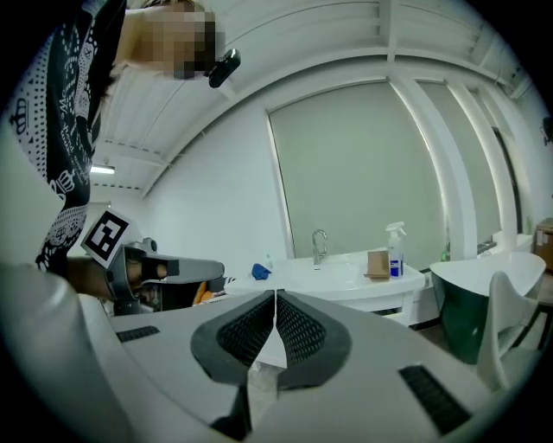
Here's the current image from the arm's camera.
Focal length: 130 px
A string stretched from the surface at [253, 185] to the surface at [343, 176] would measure 3 feet.
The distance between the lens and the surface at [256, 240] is 4 feet.
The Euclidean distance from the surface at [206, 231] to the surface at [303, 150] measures 5 feet.
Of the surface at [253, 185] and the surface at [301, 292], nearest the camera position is the surface at [301, 292].
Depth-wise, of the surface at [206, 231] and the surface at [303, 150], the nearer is the surface at [303, 150].
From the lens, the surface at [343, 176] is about 4 feet away.
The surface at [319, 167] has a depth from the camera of 4 feet.
